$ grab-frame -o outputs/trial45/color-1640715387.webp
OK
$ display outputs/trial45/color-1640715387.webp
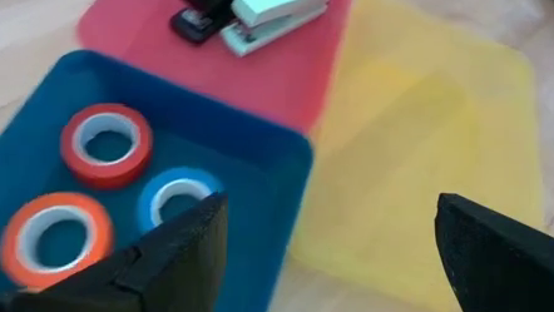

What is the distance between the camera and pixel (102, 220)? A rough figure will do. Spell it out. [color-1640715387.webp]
eleven inches
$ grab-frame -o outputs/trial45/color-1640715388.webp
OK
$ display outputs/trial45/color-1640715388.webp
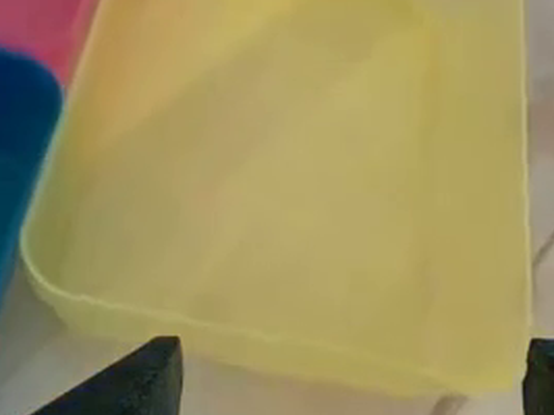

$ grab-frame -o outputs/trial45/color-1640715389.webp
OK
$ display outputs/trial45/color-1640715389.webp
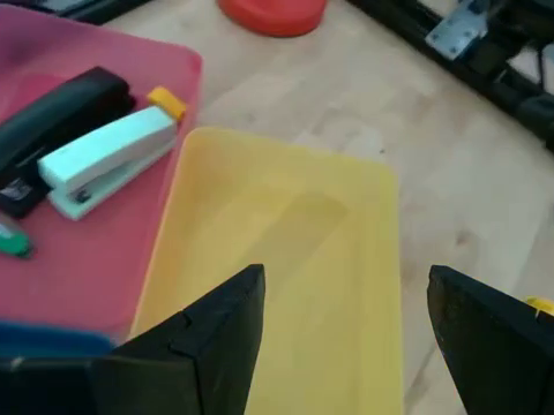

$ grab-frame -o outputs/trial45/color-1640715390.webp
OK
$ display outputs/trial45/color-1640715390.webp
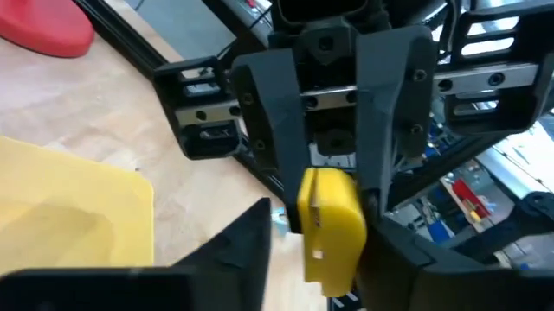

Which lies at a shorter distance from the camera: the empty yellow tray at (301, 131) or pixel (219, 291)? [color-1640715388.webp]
pixel (219, 291)
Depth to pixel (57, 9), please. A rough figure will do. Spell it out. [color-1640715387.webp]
fourteen inches
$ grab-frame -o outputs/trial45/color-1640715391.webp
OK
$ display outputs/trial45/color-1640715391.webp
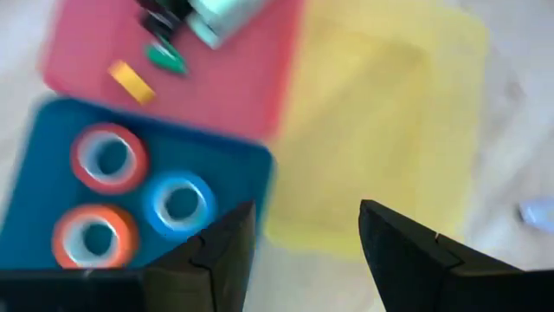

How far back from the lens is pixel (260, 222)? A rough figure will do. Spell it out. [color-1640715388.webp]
twelve inches
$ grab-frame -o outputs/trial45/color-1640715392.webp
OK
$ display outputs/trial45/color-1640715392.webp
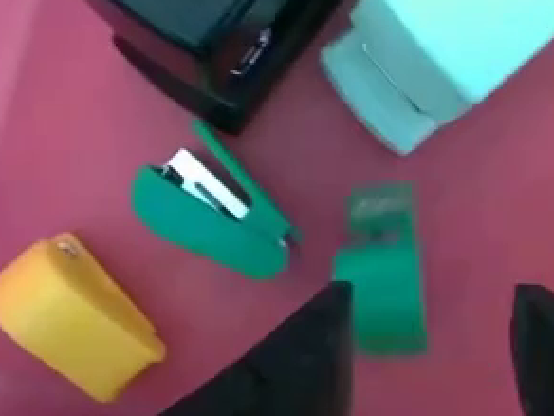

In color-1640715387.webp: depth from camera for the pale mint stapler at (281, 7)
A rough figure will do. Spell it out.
fourteen inches
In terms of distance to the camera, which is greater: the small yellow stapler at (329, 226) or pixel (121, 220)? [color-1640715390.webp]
pixel (121, 220)
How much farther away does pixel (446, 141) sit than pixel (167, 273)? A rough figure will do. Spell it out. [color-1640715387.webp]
thirteen inches
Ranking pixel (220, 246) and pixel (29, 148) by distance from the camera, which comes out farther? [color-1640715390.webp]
pixel (29, 148)
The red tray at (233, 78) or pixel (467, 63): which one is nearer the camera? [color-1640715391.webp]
the red tray at (233, 78)
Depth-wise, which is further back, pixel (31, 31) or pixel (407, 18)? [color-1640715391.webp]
pixel (407, 18)
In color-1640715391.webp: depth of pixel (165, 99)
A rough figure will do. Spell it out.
eleven inches
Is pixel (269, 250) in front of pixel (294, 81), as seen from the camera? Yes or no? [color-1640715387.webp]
yes
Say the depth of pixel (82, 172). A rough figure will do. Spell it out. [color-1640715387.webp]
eleven inches
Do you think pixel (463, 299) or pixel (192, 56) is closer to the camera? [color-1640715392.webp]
pixel (192, 56)
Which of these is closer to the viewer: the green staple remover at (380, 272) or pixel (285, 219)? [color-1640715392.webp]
the green staple remover at (380, 272)
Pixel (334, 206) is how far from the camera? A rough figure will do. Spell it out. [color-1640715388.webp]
thirteen inches
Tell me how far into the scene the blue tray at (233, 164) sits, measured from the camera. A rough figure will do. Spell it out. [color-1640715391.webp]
twelve inches
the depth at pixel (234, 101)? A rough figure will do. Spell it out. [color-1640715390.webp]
six inches
